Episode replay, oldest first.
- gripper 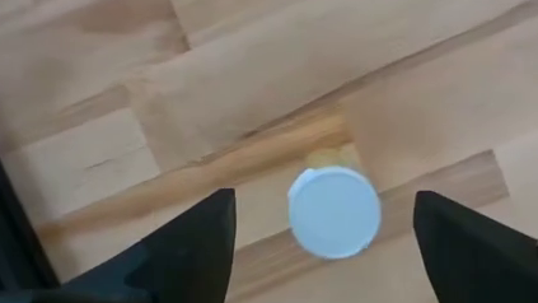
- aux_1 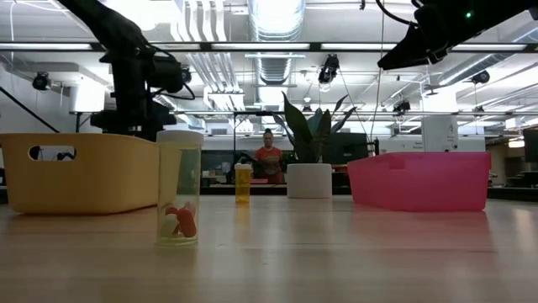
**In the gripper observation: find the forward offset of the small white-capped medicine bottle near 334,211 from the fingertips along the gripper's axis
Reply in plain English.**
7 mm forward.

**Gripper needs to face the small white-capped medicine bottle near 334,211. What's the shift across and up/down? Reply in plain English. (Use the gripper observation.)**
Jog 2 mm right and 5 mm down.

